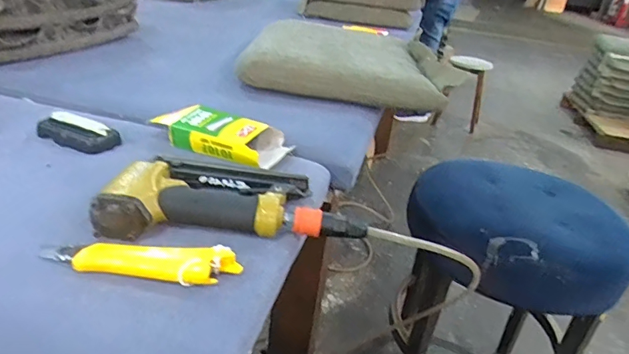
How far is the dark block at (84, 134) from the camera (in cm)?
58.3
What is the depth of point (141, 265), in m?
0.372
